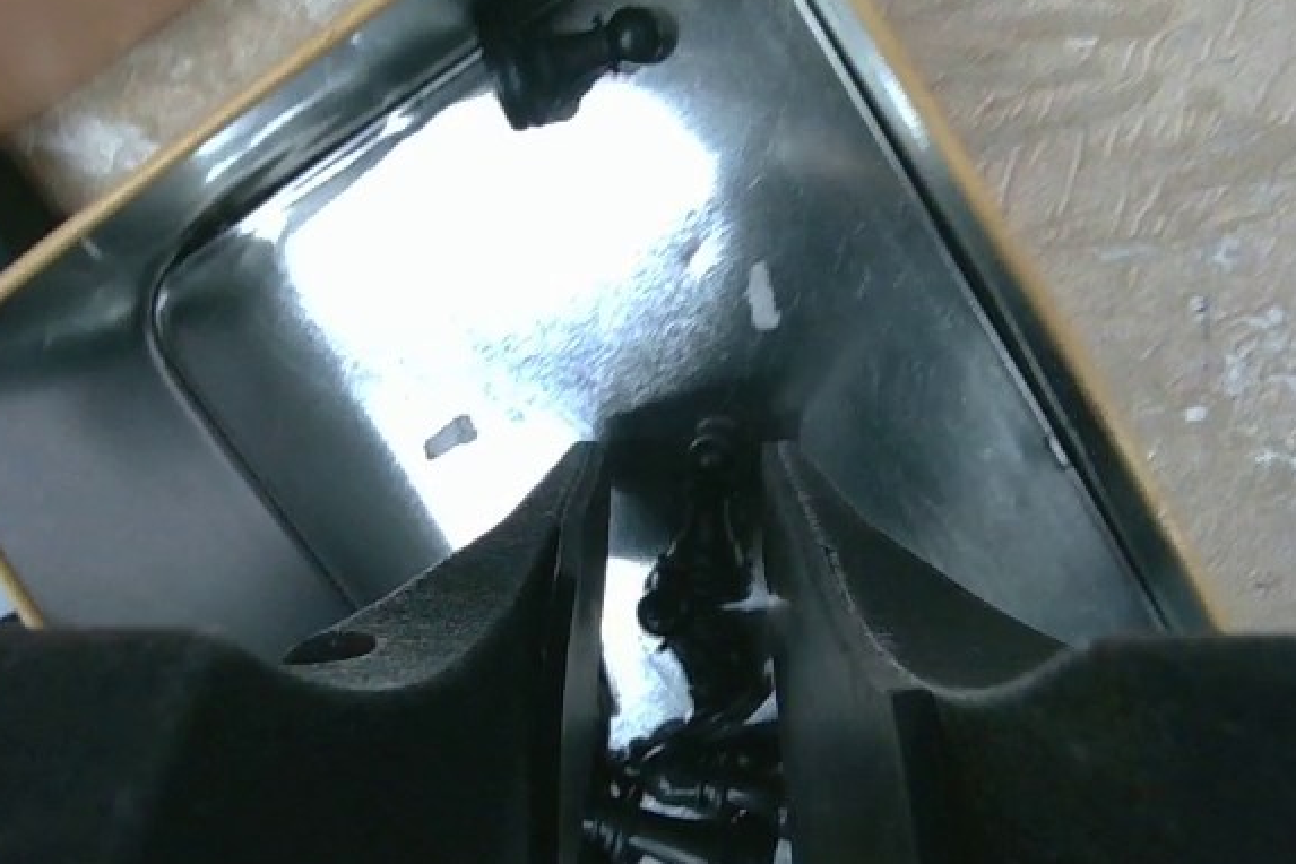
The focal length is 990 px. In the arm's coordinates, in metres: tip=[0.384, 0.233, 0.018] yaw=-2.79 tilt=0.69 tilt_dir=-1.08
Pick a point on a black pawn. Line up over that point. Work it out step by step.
Black pawn: at (546, 64)
Spot straight below the gripper: (685, 459)
Gap right in the image: about -0.016 m
Gap up in the image: about 0.057 m
Image right, in the arm's axes = (cos(yaw), sin(yaw)) = (cos(-2.79), sin(-2.79)) = (-0.939, -0.344)
Image up, in the arm's axes = (-sin(yaw), cos(yaw)) = (0.344, -0.939)
Move = gap right * image right + gap up * image up = -0.016 * (-0.939, -0.344) + 0.057 * (0.344, -0.939) = (0.035, -0.048) m
New position = tip + move = (0.384, 0.233) + (0.035, -0.048) = (0.419, 0.185) m
Length of the move = sqrt(0.035^2 + (-0.048)^2) = 0.059 m
Lined up to begin with (within 0.02 m)? 0.059 >= 0.02, so no
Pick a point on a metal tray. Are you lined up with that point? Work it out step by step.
Metal tray: at (254, 396)
Spot straight below the gripper: (685, 459)
Gap right in the image: about -0.069 m
Gap up in the image: about 0.008 m
Image right, in the arm's axes = (cos(yaw), sin(yaw)) = (cos(-2.79), sin(-2.79)) = (-0.939, -0.344)
Image up, in the arm's axes = (-sin(yaw), cos(yaw)) = (0.344, -0.939)
Move = gap right * image right + gap up * image up = -0.069 * (-0.939, -0.344) + 0.008 * (0.344, -0.939) = (0.068, 0.016) m
New position = tip + move = (0.384, 0.233) + (0.068, 0.016) = (0.452, 0.249) m
Length of the move = sqrt(0.068^2 + 0.016^2) = 0.070 m
Lined up (within 0.02 m)? 0.070 >= 0.02, so no
